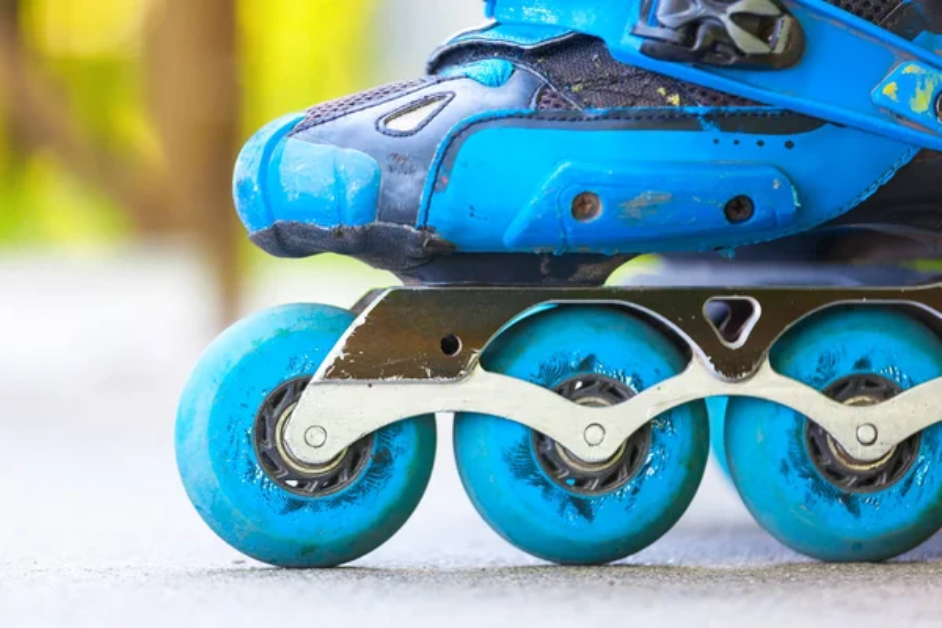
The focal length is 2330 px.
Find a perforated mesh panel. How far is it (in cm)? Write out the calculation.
Position in the image: (357, 102)
Opposite edges: (295, 129), (434, 79)
Size in the image = sqrt((434 - 295)^2 + (129 - 79)^2) = 148 px
Physical size ≈ 4.6 cm
Distance = focal length * physical size / size in the image = 2330 * 4.6 / 148 = 72.4 cm
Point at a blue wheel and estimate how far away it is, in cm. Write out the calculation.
Position in the image: (267, 468)
Opposite edges: (211, 349), (371, 550)
Size in the image = sqrt((371 - 211)^2 + (550 - 349)^2) = 257 px
Physical size ≈ 7.7 cm
Distance = focal length * physical size / size in the image = 2330 * 7.7 / 257 = 69.8 cm
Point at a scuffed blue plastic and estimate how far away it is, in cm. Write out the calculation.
Position in the image: (620, 165)
Opposite edges: (427, 193), (912, 156)
Size in the image = sqrt((912 - 427)^2 + (193 - 156)^2) = 486 px
Physical size ≈ 15.0 cm
Distance = focal length * physical size / size in the image = 2330 * 15.0 / 486 = 71.9 cm
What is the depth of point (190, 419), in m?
0.704
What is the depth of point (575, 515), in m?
0.704
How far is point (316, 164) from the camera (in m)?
0.714
